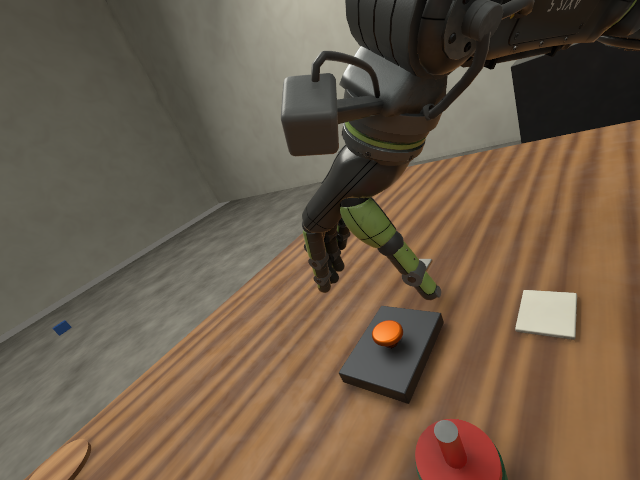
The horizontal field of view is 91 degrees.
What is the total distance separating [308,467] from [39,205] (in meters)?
6.623

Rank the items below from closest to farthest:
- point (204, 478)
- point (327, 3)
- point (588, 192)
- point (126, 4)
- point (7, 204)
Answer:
point (204, 478) → point (588, 192) → point (327, 3) → point (7, 204) → point (126, 4)

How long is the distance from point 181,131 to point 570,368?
7.645 metres

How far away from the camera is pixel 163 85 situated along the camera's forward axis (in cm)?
629.9

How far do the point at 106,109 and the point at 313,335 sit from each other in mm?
7104

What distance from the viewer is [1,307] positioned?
4.754m

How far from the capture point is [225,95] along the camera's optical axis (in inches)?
216.51

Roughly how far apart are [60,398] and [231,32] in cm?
495.3

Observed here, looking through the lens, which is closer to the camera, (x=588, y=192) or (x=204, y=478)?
(x=204, y=478)

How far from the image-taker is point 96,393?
7.519 ft

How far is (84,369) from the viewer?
2698 mm

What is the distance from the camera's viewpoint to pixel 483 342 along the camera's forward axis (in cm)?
41.0

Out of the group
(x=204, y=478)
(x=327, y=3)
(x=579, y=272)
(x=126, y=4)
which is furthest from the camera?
(x=126, y=4)

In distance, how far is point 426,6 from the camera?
0.464 feet

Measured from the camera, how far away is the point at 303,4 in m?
3.921

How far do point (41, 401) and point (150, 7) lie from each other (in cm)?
600.8

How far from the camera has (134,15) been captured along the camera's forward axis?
18.660 feet

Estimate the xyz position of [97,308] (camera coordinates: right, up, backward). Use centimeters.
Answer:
(-285.5, -87.9, -404.8)

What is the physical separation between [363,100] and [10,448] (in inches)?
126.52

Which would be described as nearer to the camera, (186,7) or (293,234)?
(293,234)

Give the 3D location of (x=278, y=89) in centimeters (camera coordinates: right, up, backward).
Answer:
(-63.3, 229.6, -481.3)

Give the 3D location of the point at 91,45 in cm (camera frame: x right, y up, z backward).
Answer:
(-414.1, 352.5, -571.7)

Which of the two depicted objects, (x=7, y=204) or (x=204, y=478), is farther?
(x=7, y=204)
